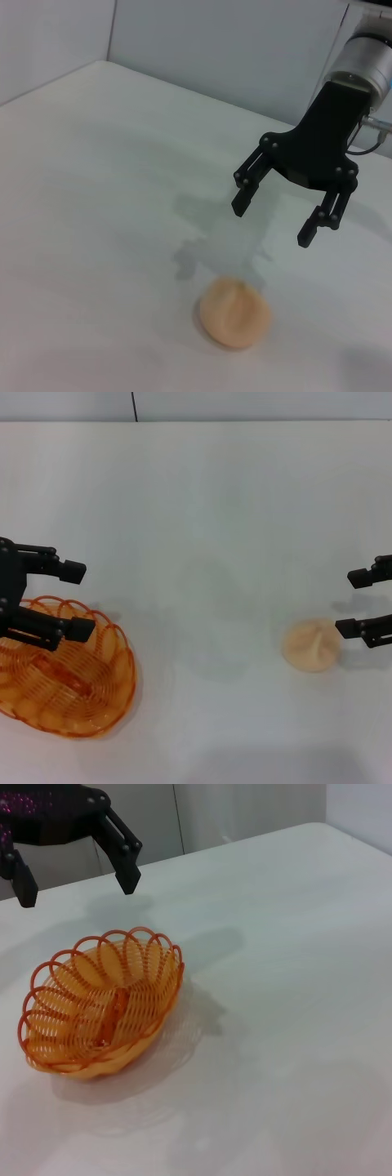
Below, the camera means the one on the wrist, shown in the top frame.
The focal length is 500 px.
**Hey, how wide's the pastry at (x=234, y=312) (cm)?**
Roughly 6.7 centimeters.

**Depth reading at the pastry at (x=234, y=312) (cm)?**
Roughly 45.5 centimeters.

